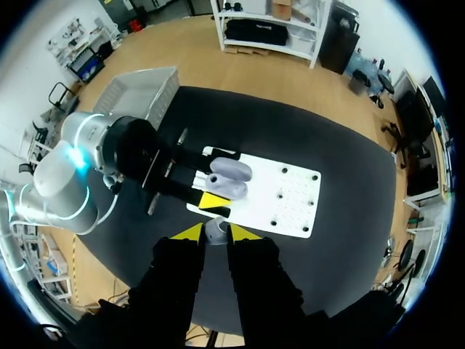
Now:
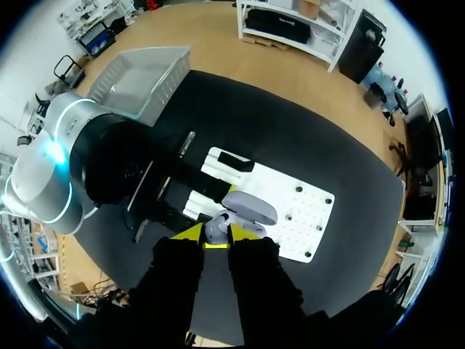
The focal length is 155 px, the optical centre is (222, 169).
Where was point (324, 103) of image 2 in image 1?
[310, 99]
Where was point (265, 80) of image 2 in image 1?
[251, 86]
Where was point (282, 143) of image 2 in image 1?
[264, 135]
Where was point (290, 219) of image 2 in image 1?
[281, 197]
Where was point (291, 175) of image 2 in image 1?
[275, 160]
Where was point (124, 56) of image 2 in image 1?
[120, 80]
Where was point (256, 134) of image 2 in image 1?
[241, 131]
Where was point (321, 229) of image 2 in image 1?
[313, 204]
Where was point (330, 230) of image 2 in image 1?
[322, 205]
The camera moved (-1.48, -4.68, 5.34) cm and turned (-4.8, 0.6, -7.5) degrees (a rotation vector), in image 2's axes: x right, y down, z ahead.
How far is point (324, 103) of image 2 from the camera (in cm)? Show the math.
In image 1: (310, 99)
Lens distortion: too large to triangulate
Depth by eye: about 111.2 cm
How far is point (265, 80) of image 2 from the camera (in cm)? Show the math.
In image 1: (251, 86)
Lens distortion: too large to triangulate
Depth by eye: about 120.1 cm
